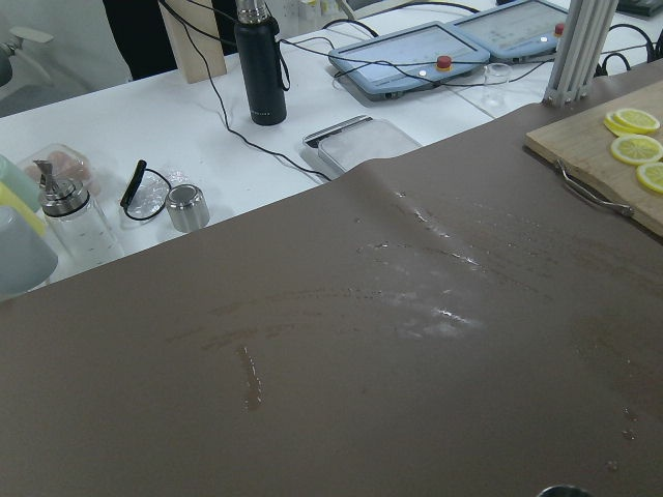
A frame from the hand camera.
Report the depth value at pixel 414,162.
That's 65.3 cm.

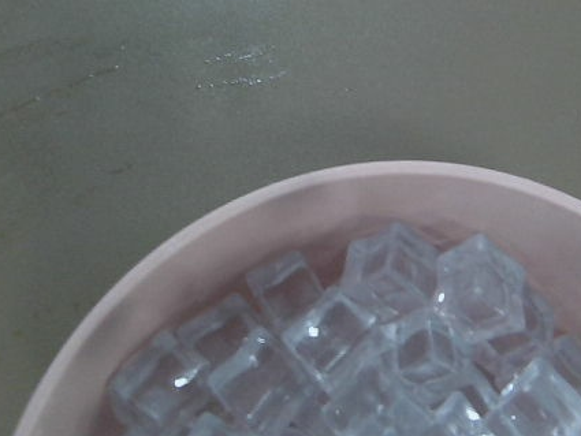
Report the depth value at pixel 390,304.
That's 18.9 cm.

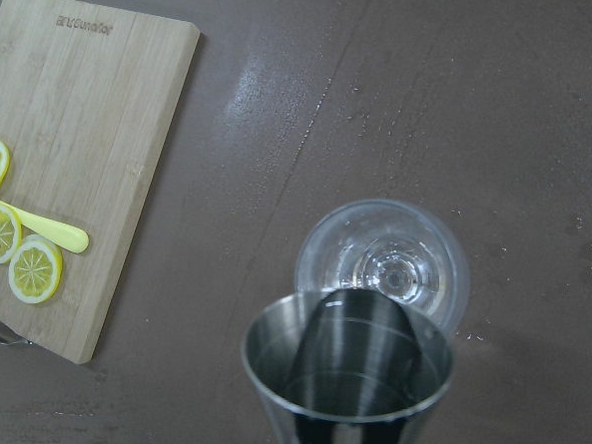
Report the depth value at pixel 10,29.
That's 48.9 cm.

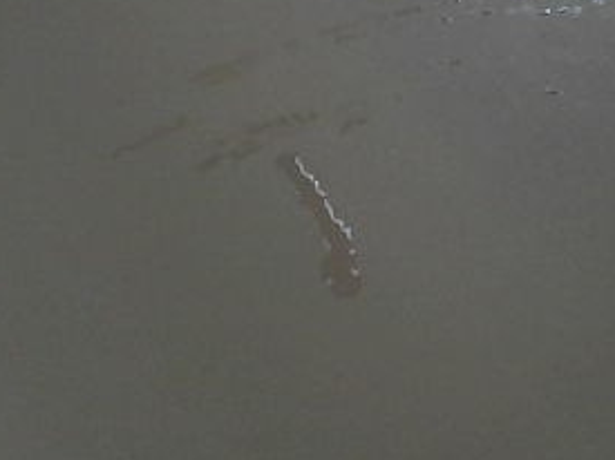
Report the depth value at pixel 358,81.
That's 43.7 cm.

